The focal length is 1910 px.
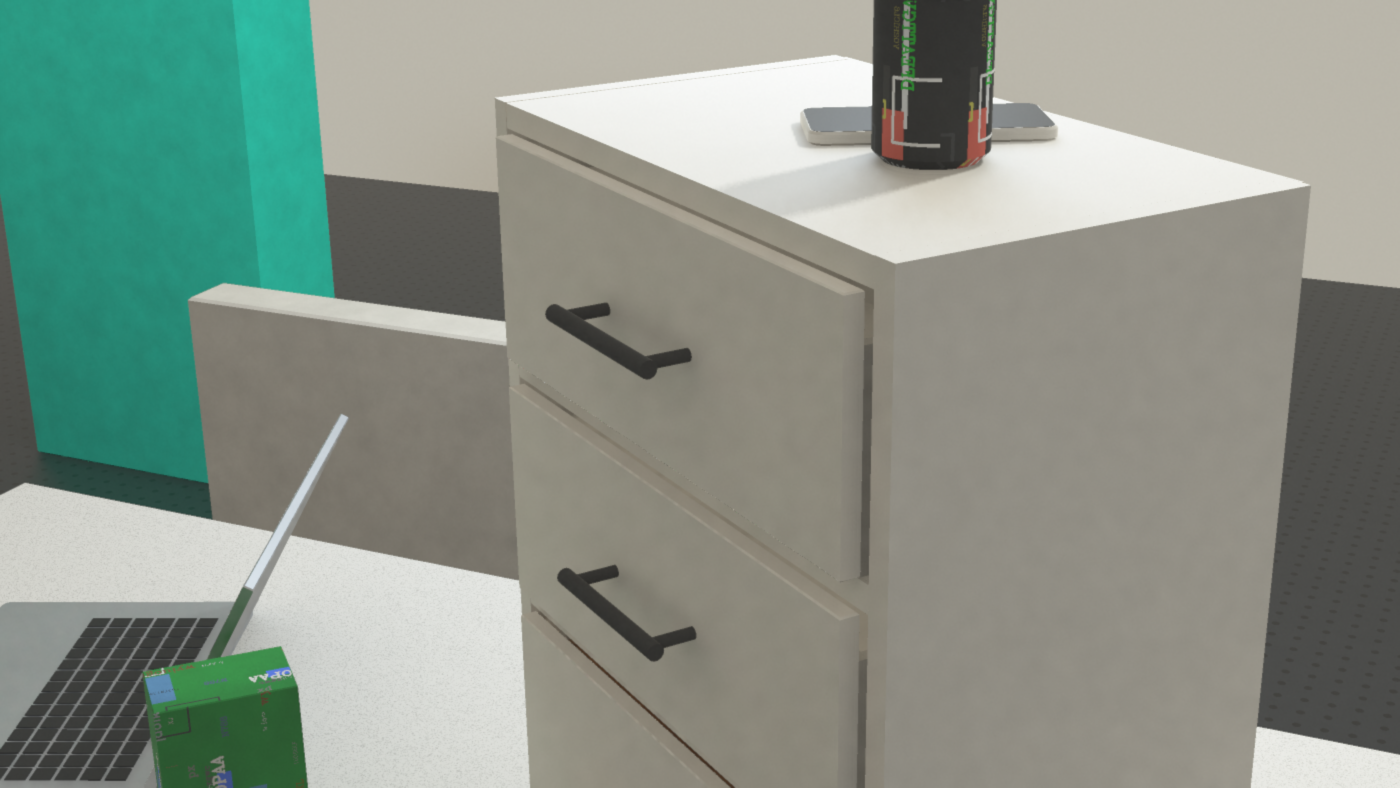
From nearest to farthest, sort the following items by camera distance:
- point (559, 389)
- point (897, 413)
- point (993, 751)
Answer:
point (897, 413), point (993, 751), point (559, 389)

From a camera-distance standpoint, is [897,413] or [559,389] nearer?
[897,413]

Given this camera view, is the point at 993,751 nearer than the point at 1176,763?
Yes

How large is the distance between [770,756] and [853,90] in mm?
445

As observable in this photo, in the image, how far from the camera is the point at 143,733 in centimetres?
148.9

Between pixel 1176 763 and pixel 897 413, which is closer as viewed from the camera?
pixel 897 413

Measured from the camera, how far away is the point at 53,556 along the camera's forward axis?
1.827 metres

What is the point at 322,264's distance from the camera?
407.0 centimetres

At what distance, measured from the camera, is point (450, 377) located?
8.277ft

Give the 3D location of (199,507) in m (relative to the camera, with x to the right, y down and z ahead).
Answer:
(-1.052, 0.238, 4.012)

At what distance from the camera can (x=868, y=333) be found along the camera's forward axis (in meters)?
1.298

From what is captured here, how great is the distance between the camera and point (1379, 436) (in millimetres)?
4288

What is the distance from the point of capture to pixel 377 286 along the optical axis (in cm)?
546.9

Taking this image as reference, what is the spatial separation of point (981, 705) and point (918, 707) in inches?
1.64

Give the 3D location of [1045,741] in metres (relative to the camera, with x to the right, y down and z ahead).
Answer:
(0.184, 0.185, 1.018)

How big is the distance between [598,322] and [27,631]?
0.781m

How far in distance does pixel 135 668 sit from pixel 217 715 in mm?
369

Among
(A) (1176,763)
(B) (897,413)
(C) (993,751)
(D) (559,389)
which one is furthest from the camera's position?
(D) (559,389)

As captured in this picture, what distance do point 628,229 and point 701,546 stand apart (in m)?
0.183

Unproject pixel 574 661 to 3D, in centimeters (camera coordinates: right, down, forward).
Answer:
(-8.3, 17.7, 126.7)

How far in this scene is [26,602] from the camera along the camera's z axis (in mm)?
1708

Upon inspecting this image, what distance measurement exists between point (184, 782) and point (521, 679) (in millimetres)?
380

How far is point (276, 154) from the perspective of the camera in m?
3.874
